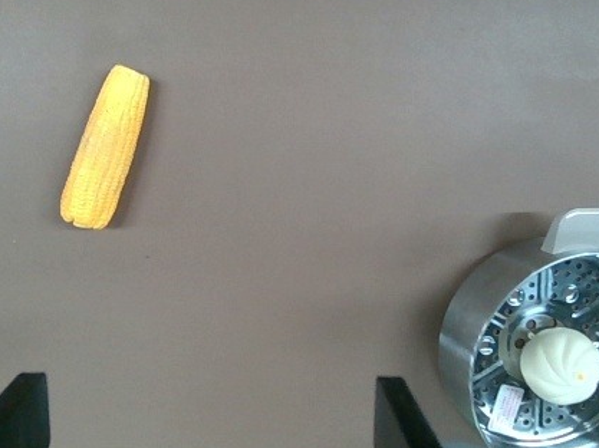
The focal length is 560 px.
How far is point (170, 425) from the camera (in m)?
0.581
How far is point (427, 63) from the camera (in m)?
0.558
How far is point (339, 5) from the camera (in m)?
0.545
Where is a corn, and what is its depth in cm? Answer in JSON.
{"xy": [104, 155], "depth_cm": 50.5}
